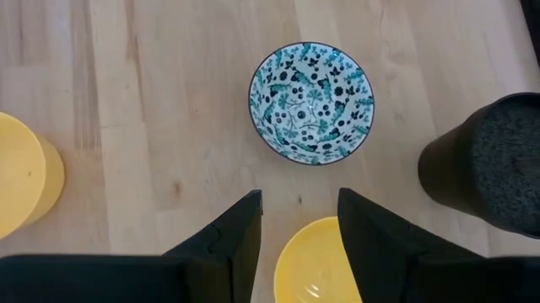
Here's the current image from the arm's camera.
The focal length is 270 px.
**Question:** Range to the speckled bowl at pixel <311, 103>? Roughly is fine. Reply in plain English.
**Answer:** Measured from the camera, the speckled bowl at pixel <311, 103> is 30 cm away.

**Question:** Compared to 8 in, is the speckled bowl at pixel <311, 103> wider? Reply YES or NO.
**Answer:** NO.

